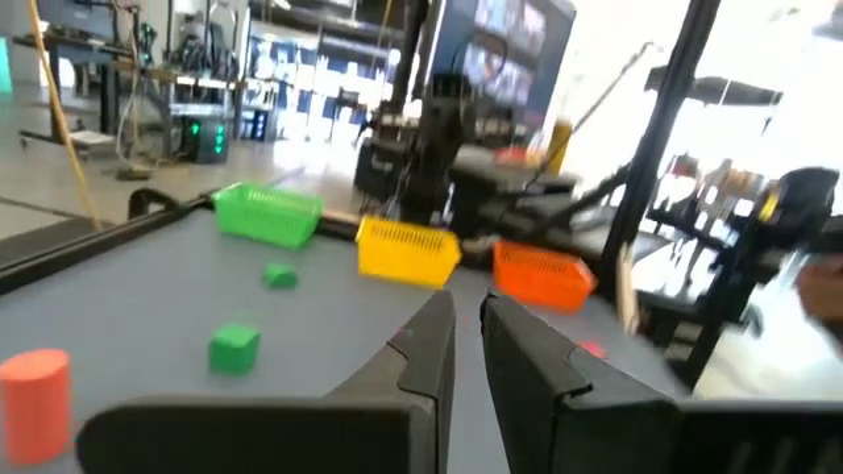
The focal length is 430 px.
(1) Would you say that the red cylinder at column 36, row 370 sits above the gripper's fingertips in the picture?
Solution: no
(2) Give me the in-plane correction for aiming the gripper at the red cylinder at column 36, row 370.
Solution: 23.3 centimeters to the left / 9.6 centimeters down
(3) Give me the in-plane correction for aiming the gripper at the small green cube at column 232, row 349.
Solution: 17.1 centimeters to the left / 15.0 centimeters down
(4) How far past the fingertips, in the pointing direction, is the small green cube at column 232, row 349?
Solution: 20.4 centimeters
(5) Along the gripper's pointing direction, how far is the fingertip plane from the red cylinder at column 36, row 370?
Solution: 10.4 centimeters
